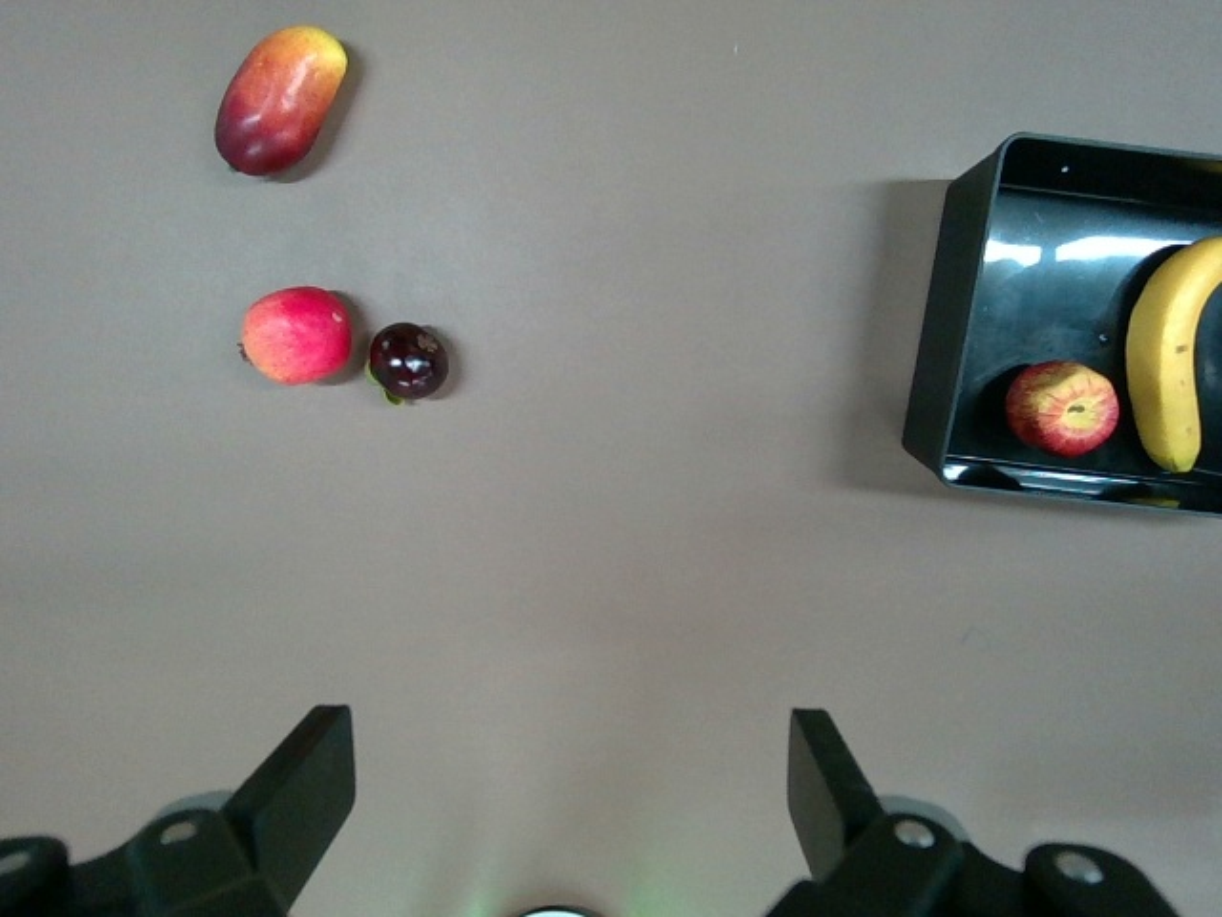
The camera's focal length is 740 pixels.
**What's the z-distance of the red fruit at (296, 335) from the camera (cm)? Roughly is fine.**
55 centimeters

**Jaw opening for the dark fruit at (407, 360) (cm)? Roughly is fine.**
6 centimeters

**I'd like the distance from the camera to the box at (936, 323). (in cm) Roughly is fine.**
58 centimeters

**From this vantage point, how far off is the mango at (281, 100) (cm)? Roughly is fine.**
53 centimeters

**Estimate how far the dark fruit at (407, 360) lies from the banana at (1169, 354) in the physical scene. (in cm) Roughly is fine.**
59 centimeters

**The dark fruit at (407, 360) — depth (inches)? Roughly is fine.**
22 inches

